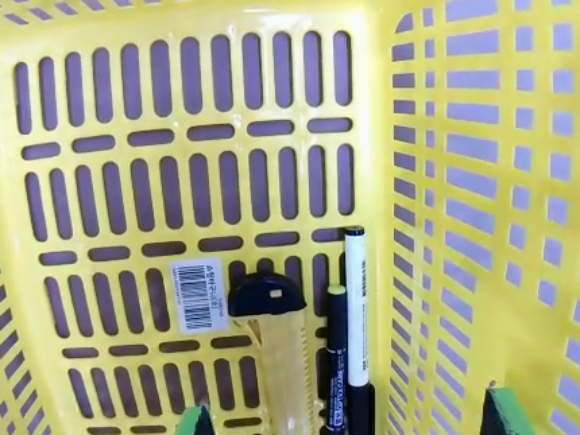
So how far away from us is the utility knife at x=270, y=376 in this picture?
24.6cm
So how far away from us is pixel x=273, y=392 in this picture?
24.9cm
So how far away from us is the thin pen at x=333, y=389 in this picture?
25.5cm
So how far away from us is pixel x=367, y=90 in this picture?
22.2cm
